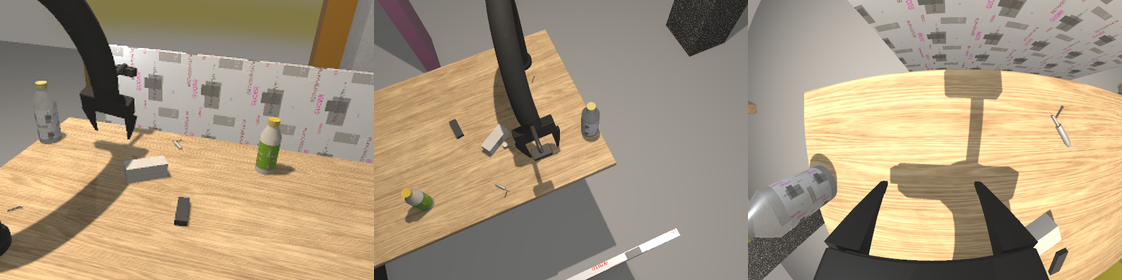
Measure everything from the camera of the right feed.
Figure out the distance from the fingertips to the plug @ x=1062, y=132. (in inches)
Around 7.4in, I'd say.
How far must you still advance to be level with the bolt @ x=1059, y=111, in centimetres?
Around 3.8cm to go.
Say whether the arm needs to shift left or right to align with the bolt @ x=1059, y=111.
Right, judging by the image.
